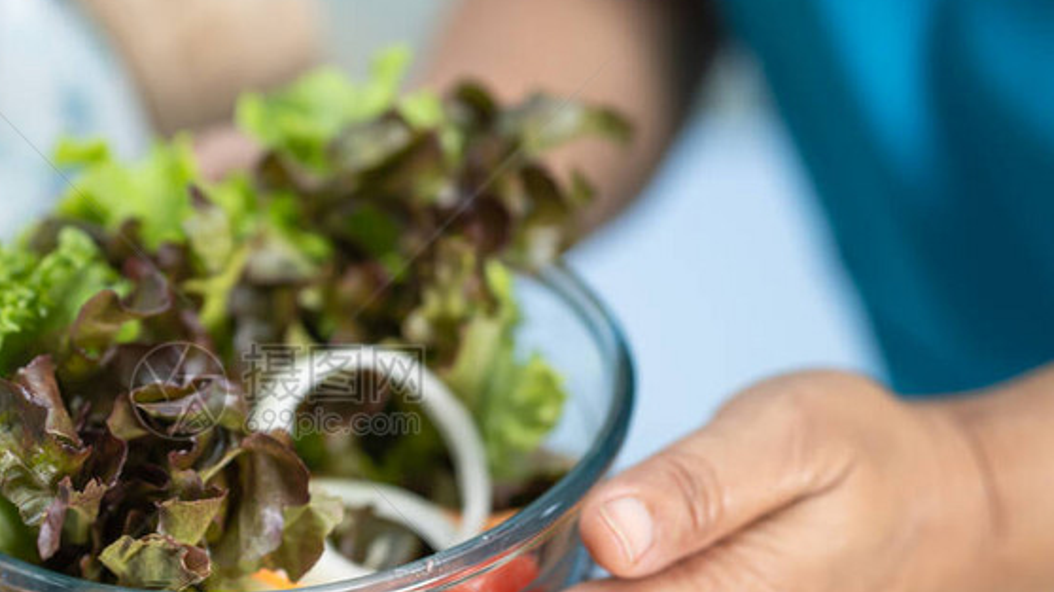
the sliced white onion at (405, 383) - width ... 53 millimeters.
